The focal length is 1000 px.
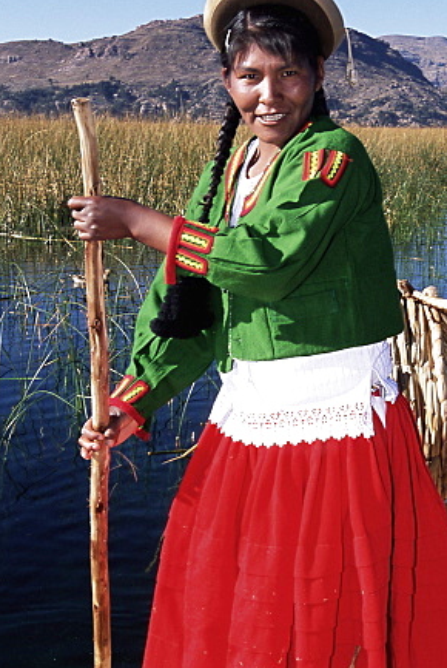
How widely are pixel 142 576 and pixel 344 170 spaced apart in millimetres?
2636

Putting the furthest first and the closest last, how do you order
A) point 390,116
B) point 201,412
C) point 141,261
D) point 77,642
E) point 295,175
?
point 390,116 → point 141,261 → point 201,412 → point 77,642 → point 295,175

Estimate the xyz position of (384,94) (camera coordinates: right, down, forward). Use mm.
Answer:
(12497, -18526, 77099)

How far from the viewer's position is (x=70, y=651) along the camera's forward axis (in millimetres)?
3443

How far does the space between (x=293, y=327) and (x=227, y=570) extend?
0.45 m

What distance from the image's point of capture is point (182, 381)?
2.10 meters

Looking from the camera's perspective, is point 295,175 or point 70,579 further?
point 70,579

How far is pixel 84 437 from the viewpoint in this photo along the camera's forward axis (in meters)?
2.02

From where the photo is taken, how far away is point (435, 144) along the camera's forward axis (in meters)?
22.6

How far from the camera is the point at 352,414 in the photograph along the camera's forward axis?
1.73 meters

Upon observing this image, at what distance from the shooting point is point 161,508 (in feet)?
15.0

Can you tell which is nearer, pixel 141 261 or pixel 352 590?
pixel 352 590

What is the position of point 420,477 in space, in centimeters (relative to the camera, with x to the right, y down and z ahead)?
(35, 26, 179)

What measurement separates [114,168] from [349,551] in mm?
9446

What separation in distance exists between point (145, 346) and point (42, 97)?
76469 mm

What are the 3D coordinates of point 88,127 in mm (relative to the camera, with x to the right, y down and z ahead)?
(-243, -375, 1849)

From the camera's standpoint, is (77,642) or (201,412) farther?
(201,412)

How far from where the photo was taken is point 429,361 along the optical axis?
289 centimetres

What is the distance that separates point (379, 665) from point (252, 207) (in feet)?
2.70

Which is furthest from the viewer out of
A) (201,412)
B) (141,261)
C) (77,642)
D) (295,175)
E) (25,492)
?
(141,261)

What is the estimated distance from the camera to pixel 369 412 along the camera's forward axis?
1732mm

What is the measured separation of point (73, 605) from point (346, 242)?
8.09 feet

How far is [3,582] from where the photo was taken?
3.90 meters
